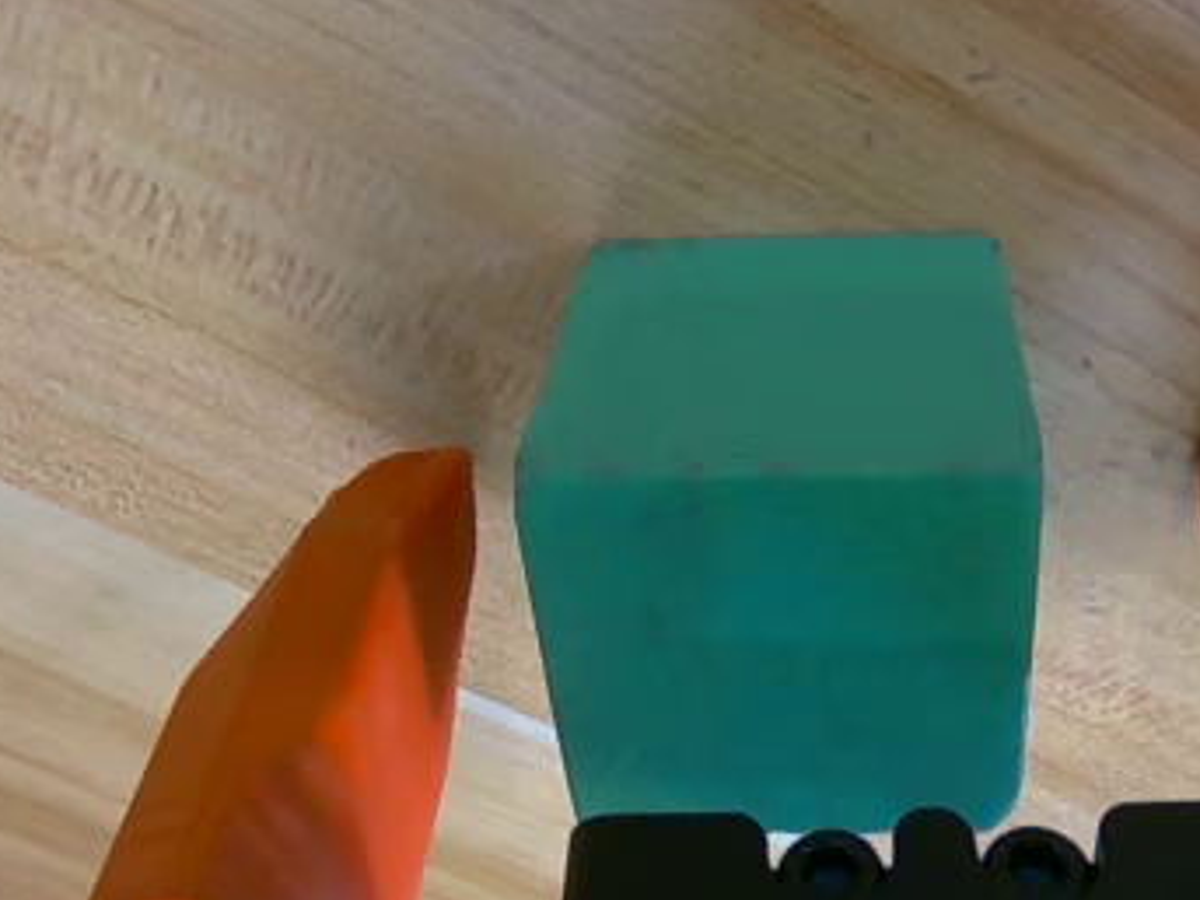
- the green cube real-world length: 54mm
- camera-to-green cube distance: 100mm
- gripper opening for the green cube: 38mm
